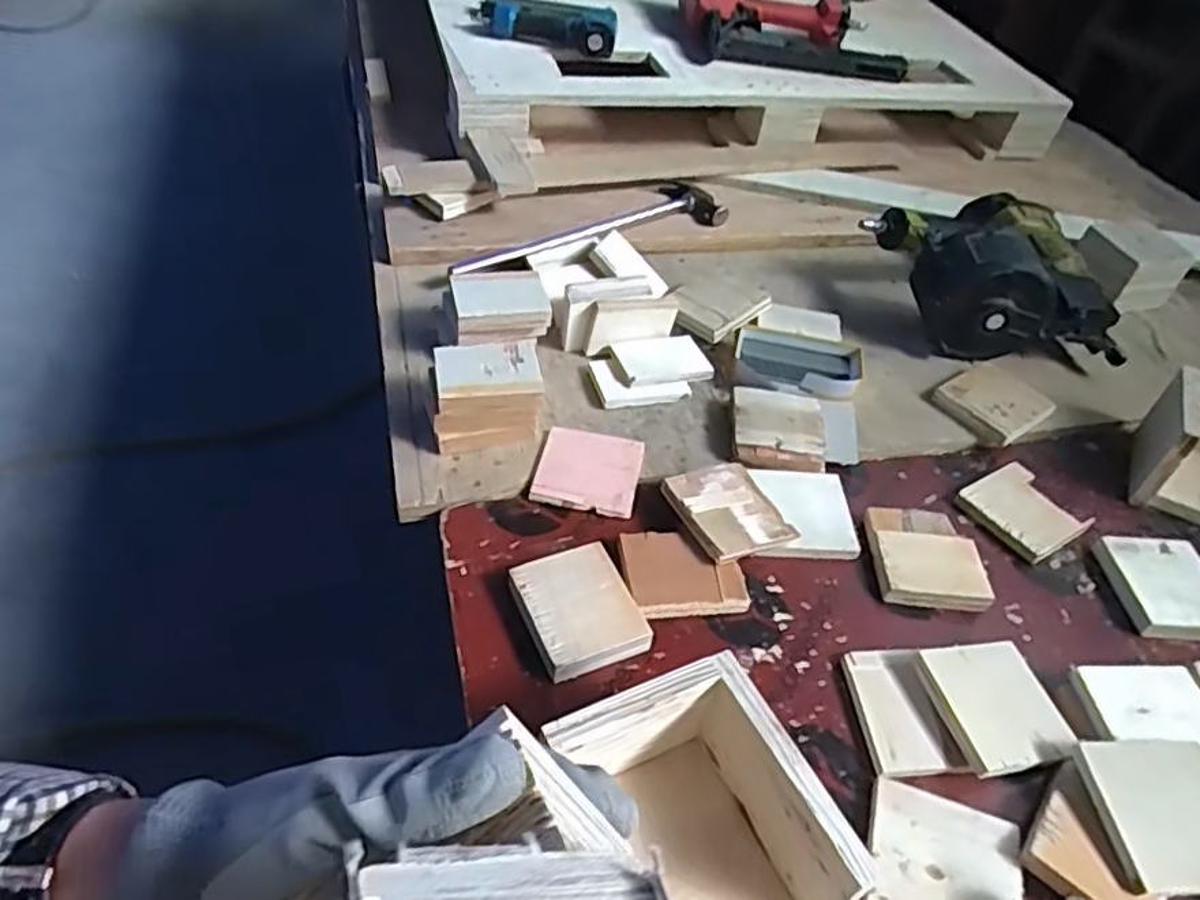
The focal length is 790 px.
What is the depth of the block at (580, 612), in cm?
58.8
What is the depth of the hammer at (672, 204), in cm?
93.6
